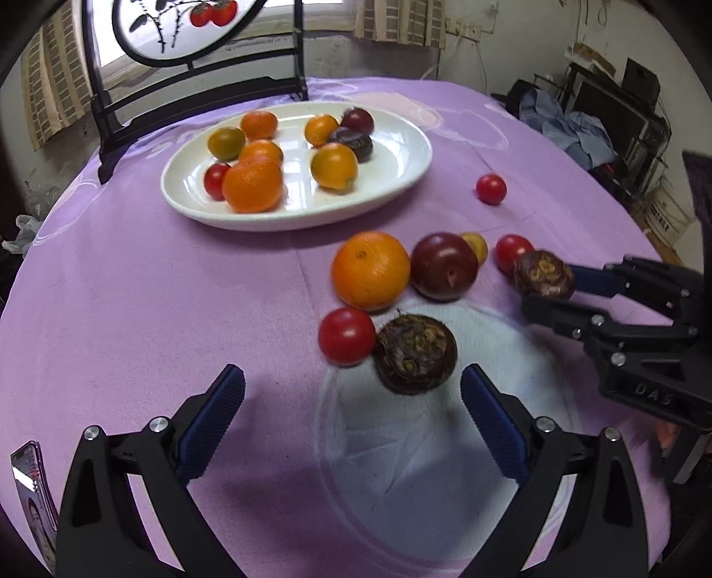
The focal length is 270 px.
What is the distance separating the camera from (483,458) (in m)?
0.109

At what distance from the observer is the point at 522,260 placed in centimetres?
14.0

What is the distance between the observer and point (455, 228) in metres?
0.202

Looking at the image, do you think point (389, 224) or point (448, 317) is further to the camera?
point (389, 224)

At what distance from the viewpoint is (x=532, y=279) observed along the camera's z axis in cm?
13.0

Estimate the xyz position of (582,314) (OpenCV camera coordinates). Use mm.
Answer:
(115, 10, 100)

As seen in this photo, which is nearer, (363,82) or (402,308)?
(402,308)

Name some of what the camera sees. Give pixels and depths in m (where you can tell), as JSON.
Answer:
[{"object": "lone tomato", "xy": [491, 189], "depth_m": 0.215}, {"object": "white oval plate", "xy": [400, 178]}, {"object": "dark plum", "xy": [443, 266], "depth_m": 0.141}, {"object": "red cherry tomato", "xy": [346, 337], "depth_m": 0.123}, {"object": "small yellow fruit", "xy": [476, 247]}, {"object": "purple tablecloth", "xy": [133, 311], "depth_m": 0.146}]

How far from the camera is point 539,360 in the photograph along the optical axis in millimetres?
139

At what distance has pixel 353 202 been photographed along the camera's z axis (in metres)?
0.156

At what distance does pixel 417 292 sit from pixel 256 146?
0.172m

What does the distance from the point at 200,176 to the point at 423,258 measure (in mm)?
227

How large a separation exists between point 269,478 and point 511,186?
330mm

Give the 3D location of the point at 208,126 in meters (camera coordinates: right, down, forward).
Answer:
(-0.218, -0.252, 0.317)

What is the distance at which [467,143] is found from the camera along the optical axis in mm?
291

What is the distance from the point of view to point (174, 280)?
163mm

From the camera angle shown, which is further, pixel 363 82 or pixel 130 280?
pixel 363 82

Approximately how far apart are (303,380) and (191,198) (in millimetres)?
183
